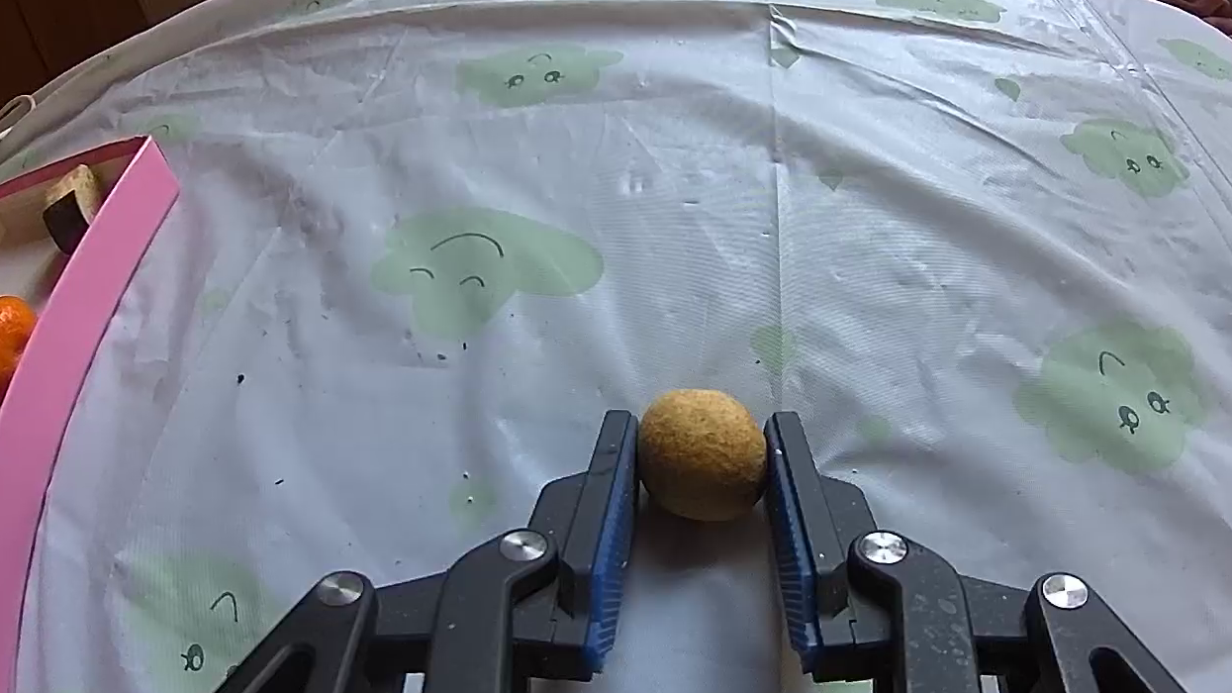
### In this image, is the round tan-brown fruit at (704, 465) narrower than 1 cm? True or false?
false

